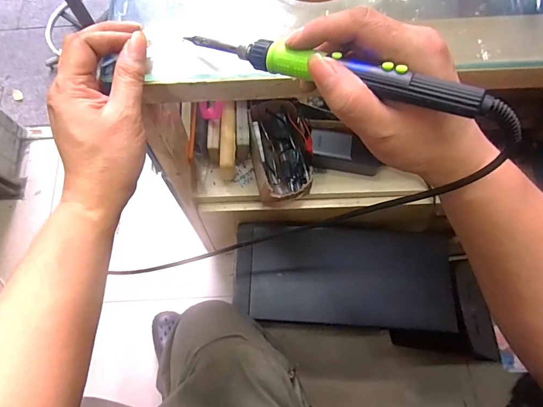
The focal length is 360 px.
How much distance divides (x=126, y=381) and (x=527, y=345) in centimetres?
103.4

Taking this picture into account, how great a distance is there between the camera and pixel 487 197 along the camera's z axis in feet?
0.852

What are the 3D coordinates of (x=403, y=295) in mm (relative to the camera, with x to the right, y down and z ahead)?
(254, 178, 740)

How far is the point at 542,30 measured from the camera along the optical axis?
1.062ft

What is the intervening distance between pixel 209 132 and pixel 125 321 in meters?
0.757

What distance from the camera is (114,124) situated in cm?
25.4

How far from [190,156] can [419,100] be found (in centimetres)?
42.0

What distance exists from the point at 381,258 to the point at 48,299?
0.627 metres

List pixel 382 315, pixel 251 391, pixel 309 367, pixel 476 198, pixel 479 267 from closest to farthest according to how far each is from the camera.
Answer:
pixel 476 198 → pixel 479 267 → pixel 251 391 → pixel 382 315 → pixel 309 367

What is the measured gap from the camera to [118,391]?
3.356 feet

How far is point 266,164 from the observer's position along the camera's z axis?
60.0cm

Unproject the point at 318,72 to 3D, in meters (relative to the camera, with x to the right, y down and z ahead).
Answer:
(0.028, -0.081, 0.220)

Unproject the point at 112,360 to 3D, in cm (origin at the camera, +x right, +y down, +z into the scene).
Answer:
(-46.4, 45.2, 104.4)

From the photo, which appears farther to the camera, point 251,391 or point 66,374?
point 251,391

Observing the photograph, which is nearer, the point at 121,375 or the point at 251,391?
the point at 251,391

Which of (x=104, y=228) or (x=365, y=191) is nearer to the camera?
(x=104, y=228)

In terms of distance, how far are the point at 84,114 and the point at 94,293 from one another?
0.133 m

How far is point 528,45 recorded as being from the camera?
0.327 metres

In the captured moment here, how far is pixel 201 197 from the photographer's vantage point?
625 mm

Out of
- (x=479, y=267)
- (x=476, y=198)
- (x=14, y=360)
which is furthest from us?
(x=479, y=267)

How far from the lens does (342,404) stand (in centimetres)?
111.0

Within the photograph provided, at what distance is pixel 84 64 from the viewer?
9.96 inches

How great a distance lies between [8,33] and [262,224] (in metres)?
1.686
